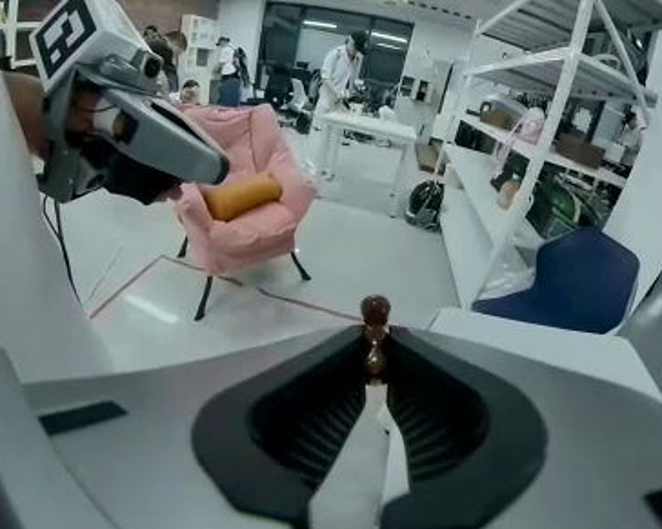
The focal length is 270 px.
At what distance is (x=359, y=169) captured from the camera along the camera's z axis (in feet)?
12.130

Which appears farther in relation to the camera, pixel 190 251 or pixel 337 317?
pixel 190 251

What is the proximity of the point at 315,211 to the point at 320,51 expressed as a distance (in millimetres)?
4604

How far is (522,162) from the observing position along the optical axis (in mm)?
1434

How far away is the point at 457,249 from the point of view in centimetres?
189.3

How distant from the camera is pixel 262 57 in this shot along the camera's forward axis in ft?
16.989

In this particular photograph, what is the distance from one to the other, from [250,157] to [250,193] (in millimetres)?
333

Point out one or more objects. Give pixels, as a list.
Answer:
- spoon [373, 322]

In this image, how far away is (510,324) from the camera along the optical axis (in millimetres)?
632

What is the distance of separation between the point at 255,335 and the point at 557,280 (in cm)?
142.2

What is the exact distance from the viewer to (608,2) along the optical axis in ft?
1.662

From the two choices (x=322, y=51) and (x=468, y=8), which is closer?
(x=468, y=8)

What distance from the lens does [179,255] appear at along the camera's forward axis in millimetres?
1747

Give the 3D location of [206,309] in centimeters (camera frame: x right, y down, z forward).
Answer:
(-65.8, 25.2, 146.4)

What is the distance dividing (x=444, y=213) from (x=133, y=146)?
2.533 meters

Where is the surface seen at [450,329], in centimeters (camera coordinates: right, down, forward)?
(27.7, 16.6, 62.3)

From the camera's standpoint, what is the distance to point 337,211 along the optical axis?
259.1 centimetres

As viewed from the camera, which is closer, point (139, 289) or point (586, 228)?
point (586, 228)
